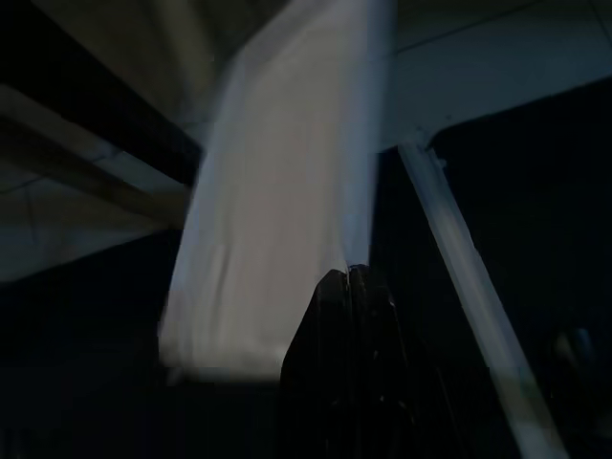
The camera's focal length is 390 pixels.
Input: how far away is the point at (503, 425) from the camera in this shot
[a] 61.2cm
[b] 11.3cm
[c] 19.8cm
[d] 34.8cm
Output: [a] 61.2cm
Input: Say how far the point at (458, 120) is from the point at (490, 281).
[a] 28.6cm
[b] 13.4cm
Output: [a] 28.6cm
Input: What depth does the camera see the point at (405, 144) at?
[a] 117.9cm
[b] 201.9cm
[c] 345.6cm
[d] 68.8cm
Output: [d] 68.8cm
Input: Estimate how far from the lens the point at (458, 120) is.
[a] 68.6cm
[b] 125.9cm
Output: [a] 68.6cm
Input: Is the point at (476, 243) nearer the camera than the point at (327, 316), or is it the reverse?
[a] the point at (327, 316)
[b] the point at (476, 243)
Output: [a] the point at (327, 316)
